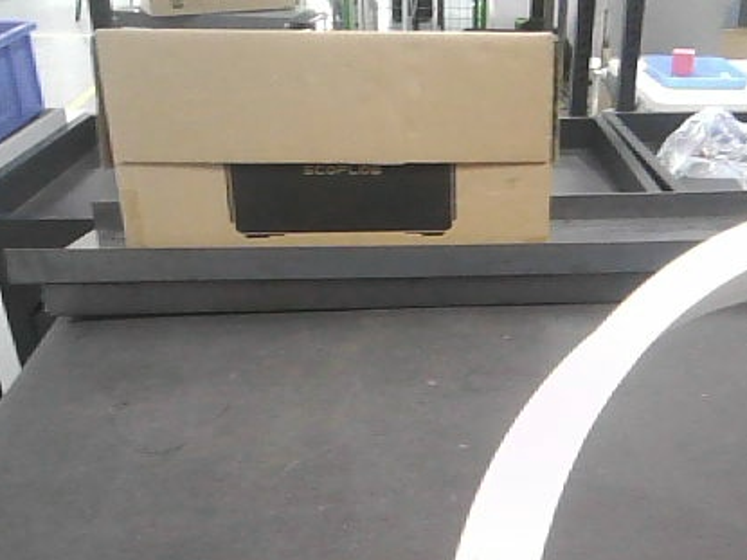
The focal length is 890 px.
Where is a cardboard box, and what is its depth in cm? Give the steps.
Position in the image: (258, 135)
Opposite edges: (112, 138), (551, 138)
Apparent span = 551 − 112 = 439 px
Real span ≈ 46.7 cm
Distance = focal length × real span / apparent span = 890 × 46.7 / 439 = 94.7 cm
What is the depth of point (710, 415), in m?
0.765
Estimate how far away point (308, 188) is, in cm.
98.1
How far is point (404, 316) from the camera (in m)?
1.031
